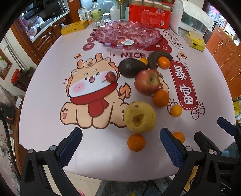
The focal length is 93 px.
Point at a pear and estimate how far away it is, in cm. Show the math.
Position in the image: (140, 116)
Edge pixels: (123, 117), (156, 117)
Span in pixels = 156 − 123 = 33 px
Physical span ≈ 6.8 cm
Depth = focal length × physical span / span in pixels = 93 × 6.8 / 33 = 19.2 cm
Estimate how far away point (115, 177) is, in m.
0.173
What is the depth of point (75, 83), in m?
0.270
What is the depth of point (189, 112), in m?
0.227
